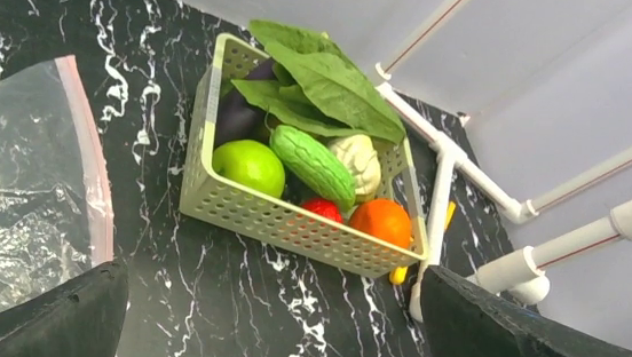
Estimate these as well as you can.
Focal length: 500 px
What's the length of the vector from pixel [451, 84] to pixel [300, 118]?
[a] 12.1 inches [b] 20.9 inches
b
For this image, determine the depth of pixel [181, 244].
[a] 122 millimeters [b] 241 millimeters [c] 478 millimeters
c
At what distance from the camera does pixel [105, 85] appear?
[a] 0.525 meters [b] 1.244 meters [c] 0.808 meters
a
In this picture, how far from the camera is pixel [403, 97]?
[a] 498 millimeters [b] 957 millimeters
b
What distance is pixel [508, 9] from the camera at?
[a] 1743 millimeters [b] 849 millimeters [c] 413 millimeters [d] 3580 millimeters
b
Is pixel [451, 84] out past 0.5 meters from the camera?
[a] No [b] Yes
b
